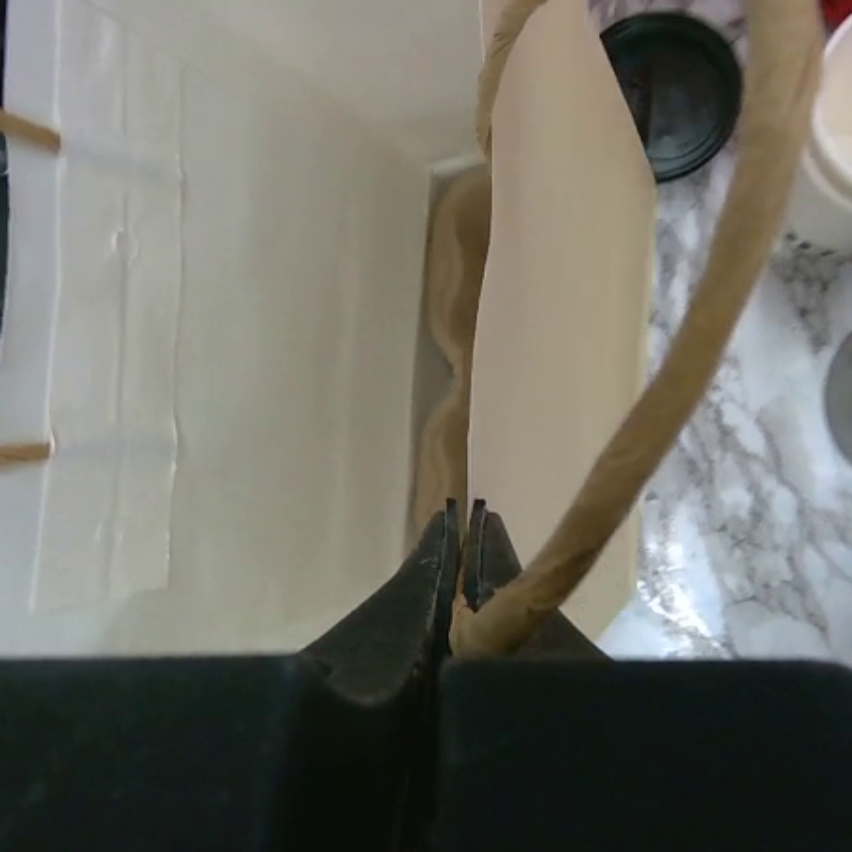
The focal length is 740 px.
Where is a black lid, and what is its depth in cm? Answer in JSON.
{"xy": [675, 66], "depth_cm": 40.2}
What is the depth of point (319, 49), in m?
0.271
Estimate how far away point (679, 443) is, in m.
0.414
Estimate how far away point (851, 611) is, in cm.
40.1
